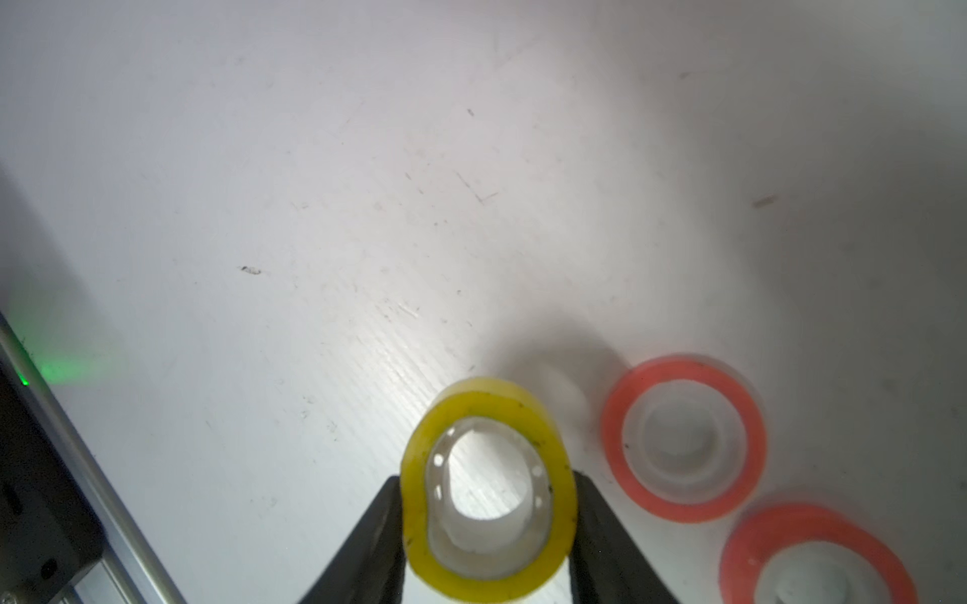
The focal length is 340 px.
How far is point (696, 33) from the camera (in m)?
0.119
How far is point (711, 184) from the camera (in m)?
0.118
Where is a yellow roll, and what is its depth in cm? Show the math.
Pixel: (471, 575)
Edge pixels: (402, 494), (574, 485)
Apparent size = sqrt((574 - 402)^2 + (494 - 485)^2) = 172 px
Actual size ≈ 3.8 cm
Distance from the camera = focal length * actual size / apparent size = 340 * 3.8 / 172 = 7.5 cm
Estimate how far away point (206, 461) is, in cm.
14.8
